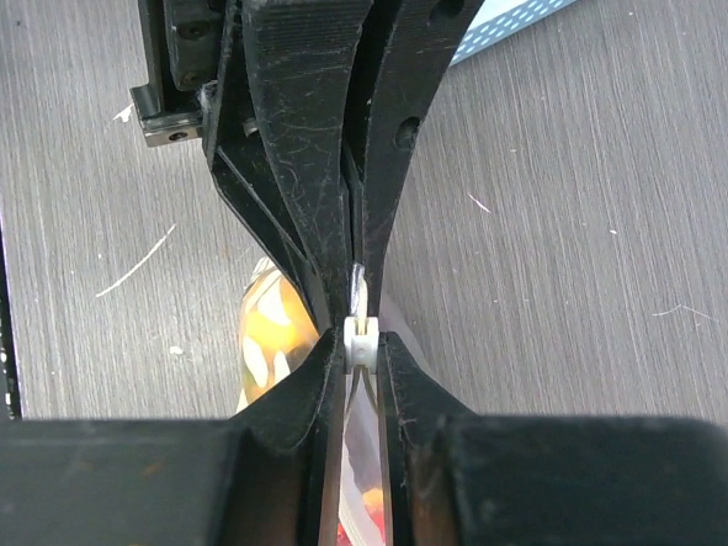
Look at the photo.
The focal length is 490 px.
Out of the surface at x=161, y=321 and the surface at x=320, y=127, which one is the farther away?
Options: the surface at x=161, y=321 | the surface at x=320, y=127
-> the surface at x=161, y=321
Let me know the depth of the surface at x=323, y=292.
Options: 14.9 cm | 7.3 cm
-> 14.9 cm
depth from camera for the surface at x=207, y=414
Options: 37.0 cm | 20.1 cm | 68.2 cm | 10.9 cm
-> 37.0 cm
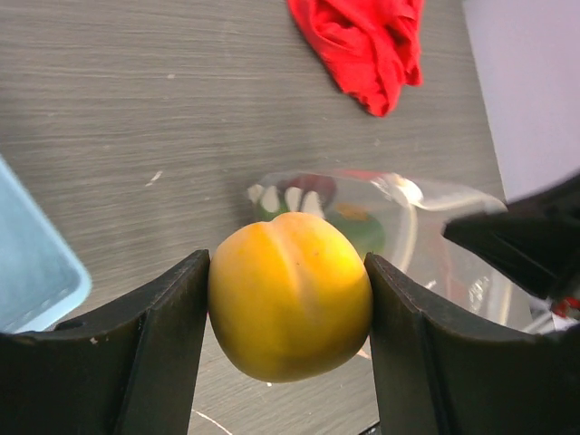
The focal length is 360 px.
Out of the surface at x=245, y=184 and the surface at x=545, y=83, which one is the farther away?
Options: the surface at x=545, y=83 | the surface at x=245, y=184
-> the surface at x=545, y=83
Let me know the depth of the surface at x=272, y=361.
Options: 1.2 cm | 2.5 cm | 5.3 cm | 10.9 cm
-> 10.9 cm
depth from camera for the surface at x=178, y=173
Options: 60.3 cm | 91.3 cm | 39.8 cm
-> 39.8 cm
